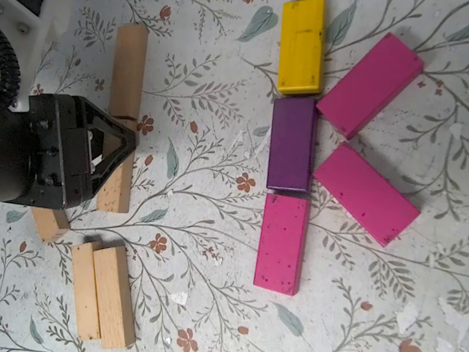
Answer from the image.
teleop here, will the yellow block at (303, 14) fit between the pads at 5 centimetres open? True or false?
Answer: True.
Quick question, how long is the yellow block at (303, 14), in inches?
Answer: About 2.4 inches.
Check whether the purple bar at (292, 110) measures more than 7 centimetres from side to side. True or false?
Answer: False.
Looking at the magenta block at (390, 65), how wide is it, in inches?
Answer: About 1.2 inches.
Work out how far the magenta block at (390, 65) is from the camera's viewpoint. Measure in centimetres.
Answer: About 23.5 centimetres.
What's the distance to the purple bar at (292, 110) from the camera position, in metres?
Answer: About 0.260 metres.
